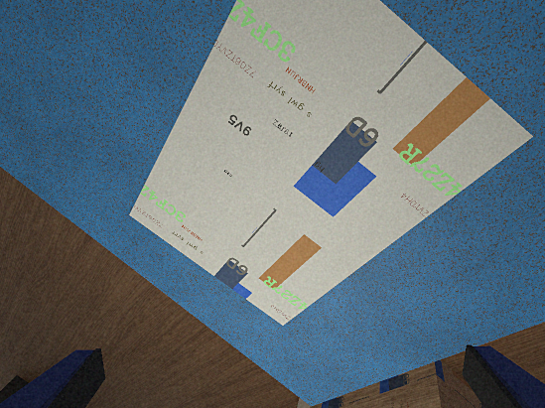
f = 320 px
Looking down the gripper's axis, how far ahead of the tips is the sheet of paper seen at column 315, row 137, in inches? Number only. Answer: 7.1
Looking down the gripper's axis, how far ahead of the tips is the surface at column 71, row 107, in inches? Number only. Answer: 9.3
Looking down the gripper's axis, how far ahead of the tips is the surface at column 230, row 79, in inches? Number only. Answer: 7.3
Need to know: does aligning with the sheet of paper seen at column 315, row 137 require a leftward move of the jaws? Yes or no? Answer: No
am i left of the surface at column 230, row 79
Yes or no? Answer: No
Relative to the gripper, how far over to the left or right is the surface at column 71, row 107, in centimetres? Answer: 19.7 left
